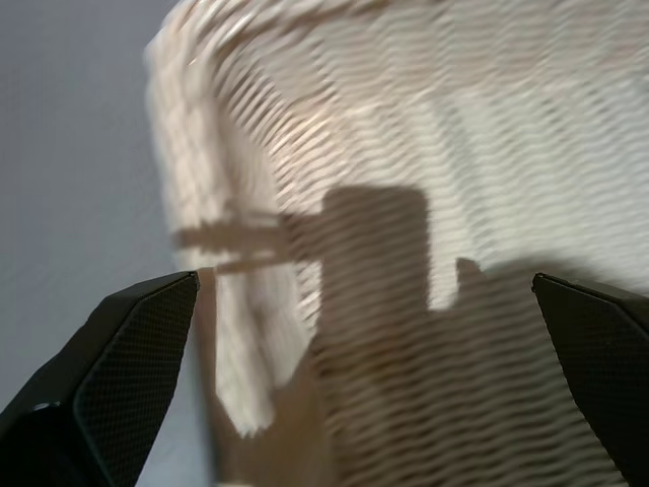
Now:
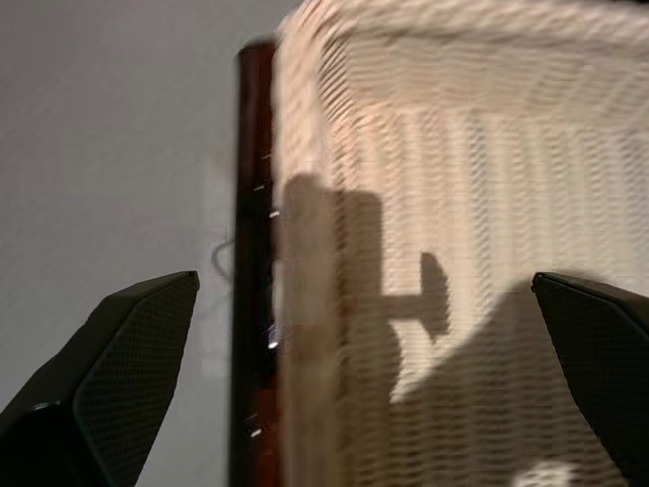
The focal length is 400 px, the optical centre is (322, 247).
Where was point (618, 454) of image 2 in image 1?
on the gripper
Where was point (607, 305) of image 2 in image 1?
on the gripper
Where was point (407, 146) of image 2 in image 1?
[366, 153]
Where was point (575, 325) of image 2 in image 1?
on the gripper
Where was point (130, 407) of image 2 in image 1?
on the gripper
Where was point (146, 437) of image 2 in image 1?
on the gripper
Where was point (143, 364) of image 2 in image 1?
on the gripper
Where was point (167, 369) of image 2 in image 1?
on the gripper
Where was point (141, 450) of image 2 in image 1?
on the gripper
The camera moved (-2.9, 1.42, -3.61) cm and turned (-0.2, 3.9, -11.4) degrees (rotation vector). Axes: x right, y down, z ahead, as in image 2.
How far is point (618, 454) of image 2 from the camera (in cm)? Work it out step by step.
Same point in image 1: it moves with the camera, so can't triangulate
Depth by eye ≈ 7.8 cm
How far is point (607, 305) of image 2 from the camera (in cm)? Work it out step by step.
Same point in image 1: it moves with the camera, so can't triangulate
Depth by eye ≈ 8.1 cm
